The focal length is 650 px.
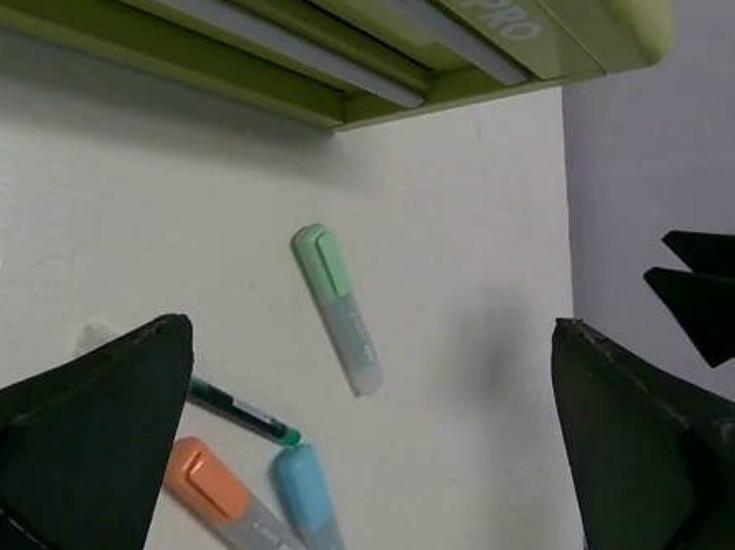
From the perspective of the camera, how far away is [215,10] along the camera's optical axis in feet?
0.80

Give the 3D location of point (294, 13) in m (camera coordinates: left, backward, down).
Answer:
(0.030, -0.267, -0.108)

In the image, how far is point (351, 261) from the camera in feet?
1.42

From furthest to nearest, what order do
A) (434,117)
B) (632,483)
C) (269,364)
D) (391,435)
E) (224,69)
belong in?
(434,117)
(391,435)
(269,364)
(224,69)
(632,483)

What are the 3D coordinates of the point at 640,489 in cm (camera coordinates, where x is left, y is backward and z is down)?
(-4.0, -9.4, 3.2)

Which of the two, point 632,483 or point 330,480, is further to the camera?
point 330,480

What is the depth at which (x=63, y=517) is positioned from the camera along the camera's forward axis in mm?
96

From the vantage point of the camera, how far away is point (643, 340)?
82.0cm

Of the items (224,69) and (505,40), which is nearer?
(505,40)

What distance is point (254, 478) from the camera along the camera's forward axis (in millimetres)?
347

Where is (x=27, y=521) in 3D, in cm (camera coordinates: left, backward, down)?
(4.5, -8.7, 3.2)

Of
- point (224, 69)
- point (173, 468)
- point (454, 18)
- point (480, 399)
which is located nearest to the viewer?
point (454, 18)

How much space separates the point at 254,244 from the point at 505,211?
14.59 inches

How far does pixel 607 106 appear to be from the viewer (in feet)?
2.83

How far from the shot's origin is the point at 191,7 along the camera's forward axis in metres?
0.24

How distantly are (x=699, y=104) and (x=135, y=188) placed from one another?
750 millimetres

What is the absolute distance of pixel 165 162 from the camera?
310mm

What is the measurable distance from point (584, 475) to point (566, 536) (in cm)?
71.7

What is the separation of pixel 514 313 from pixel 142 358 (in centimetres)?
57.8

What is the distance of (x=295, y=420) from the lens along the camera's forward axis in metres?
0.38
